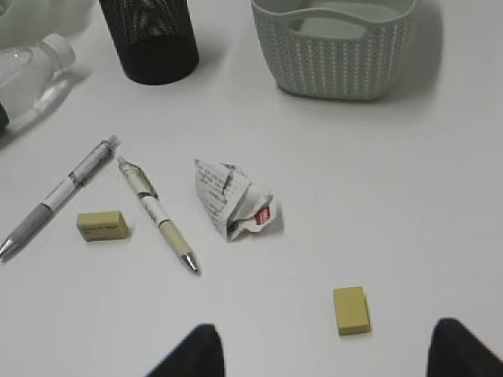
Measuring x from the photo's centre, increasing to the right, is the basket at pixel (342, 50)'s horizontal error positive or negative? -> positive
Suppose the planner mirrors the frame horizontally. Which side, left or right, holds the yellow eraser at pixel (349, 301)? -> left
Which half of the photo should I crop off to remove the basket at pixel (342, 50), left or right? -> right
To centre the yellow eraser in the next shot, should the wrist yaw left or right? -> right
